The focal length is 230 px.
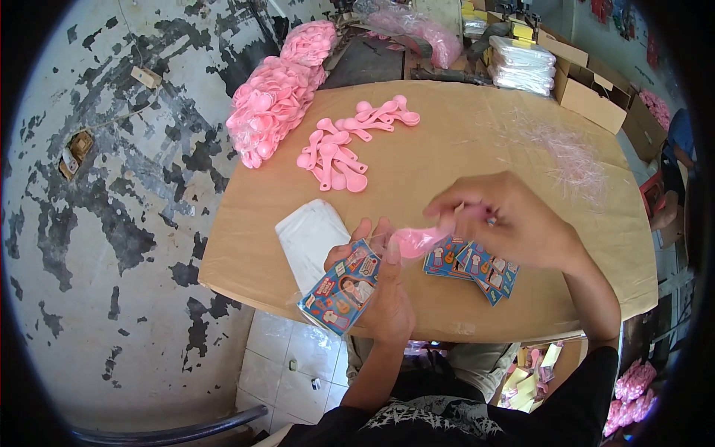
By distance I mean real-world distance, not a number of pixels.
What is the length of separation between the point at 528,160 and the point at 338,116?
437mm

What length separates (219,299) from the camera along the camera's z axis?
1033mm

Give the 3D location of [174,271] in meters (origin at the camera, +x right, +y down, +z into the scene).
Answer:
(-0.802, 0.233, 0.776)

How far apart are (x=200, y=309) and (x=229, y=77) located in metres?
1.230

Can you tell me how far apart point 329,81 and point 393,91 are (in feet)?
0.792

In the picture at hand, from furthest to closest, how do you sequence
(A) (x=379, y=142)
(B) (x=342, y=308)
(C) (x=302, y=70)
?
(C) (x=302, y=70), (A) (x=379, y=142), (B) (x=342, y=308)

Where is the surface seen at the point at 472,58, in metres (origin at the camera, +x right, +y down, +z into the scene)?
(0.347, -0.470, 0.473)

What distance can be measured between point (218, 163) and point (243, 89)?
2.252 feet

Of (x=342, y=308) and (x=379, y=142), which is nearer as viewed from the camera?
(x=342, y=308)

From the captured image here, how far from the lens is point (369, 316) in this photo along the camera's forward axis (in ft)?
0.727

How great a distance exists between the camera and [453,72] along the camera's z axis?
51.8 cm

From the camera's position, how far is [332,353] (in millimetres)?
1057

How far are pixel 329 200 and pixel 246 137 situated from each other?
237 mm

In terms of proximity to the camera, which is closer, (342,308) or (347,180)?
(342,308)

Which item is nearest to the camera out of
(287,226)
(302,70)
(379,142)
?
(287,226)

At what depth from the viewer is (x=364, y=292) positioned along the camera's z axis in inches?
9.06

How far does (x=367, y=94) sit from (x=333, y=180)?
304 millimetres

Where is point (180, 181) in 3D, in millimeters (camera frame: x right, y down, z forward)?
(-758, -170, 787)

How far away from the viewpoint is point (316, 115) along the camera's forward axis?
54.7 centimetres

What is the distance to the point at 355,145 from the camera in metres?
0.460

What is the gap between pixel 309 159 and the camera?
1.547 ft

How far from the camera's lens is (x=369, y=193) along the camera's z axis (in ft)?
1.276
